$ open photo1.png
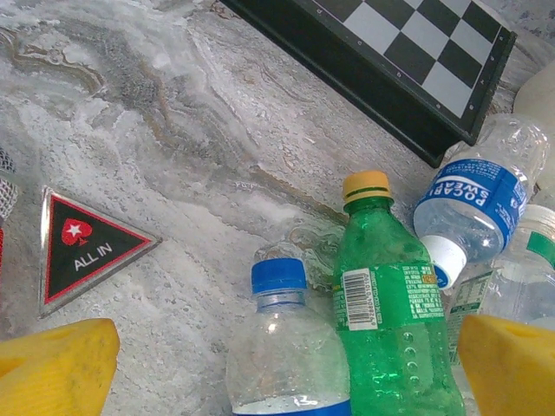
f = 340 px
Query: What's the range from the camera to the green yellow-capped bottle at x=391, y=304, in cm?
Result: 17.3 cm
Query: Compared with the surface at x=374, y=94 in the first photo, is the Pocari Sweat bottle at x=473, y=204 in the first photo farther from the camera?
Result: no
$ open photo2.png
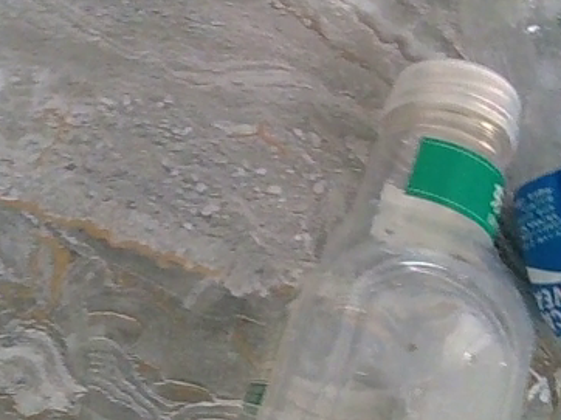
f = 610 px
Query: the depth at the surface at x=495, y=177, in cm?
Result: 17.1 cm
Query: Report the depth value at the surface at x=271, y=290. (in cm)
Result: 19.4 cm
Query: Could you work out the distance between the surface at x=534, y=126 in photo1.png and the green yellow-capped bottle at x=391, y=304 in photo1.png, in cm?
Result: 20.0 cm
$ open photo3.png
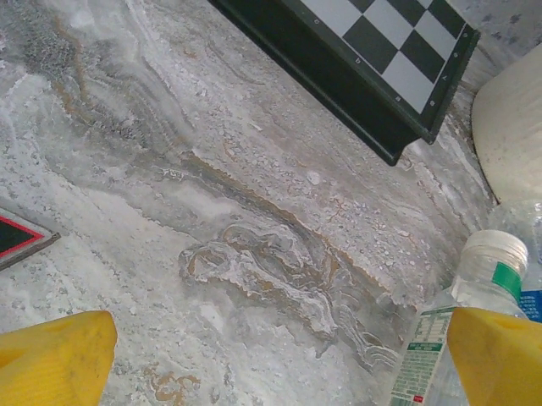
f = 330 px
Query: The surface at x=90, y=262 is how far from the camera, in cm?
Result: 16.2 cm
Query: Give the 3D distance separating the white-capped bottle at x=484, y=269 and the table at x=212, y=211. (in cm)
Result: 18.4 cm
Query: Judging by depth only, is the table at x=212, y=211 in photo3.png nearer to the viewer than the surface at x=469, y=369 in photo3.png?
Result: no
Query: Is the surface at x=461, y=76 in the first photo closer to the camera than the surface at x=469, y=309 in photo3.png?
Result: no
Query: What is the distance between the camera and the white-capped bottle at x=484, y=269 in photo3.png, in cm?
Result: 22.0 cm
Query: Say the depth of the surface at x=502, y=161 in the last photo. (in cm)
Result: 30.3 cm
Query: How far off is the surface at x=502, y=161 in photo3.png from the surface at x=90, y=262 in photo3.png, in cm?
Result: 33.9 cm
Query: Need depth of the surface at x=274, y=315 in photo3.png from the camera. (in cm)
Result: 19.2 cm
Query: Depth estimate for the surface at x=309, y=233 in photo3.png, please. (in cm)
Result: 22.0 cm
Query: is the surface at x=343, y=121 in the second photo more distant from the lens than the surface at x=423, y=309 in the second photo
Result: yes
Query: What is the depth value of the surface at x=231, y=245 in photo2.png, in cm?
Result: 19.4 cm
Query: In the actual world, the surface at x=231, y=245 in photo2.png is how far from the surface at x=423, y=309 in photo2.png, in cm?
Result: 7.1 cm
